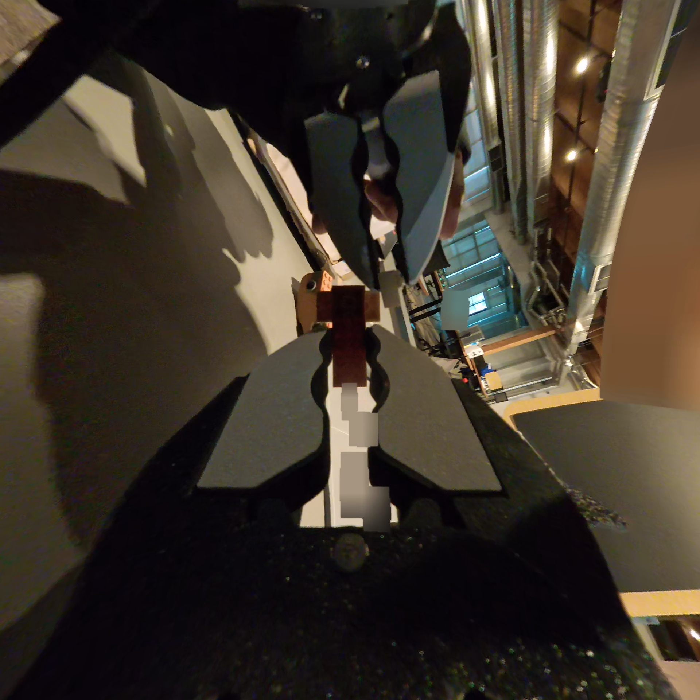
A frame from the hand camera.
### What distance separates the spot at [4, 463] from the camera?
97 mm

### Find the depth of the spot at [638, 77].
2071 mm

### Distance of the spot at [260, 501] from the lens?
62 mm

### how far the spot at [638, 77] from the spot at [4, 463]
3518 mm

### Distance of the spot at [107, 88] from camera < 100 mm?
No

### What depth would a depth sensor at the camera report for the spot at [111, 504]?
118 mm

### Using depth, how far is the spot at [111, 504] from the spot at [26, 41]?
1425 mm

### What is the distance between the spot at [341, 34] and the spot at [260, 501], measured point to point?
202 mm

